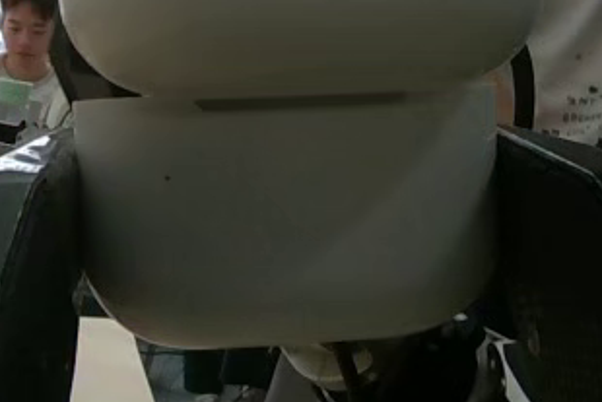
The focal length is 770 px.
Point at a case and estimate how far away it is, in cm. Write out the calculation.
Pixel: (288, 136)
Edge pixels: (74, 117), (494, 117)
Apparent size = 494 - 74 = 420 px
Real size ≈ 5.1 cm
Distance from the camera = focal length * real size / apparent size = 770 * 5.1 / 420 = 9.3 cm
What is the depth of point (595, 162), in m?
0.08
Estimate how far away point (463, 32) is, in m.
0.08
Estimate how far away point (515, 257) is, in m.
0.09
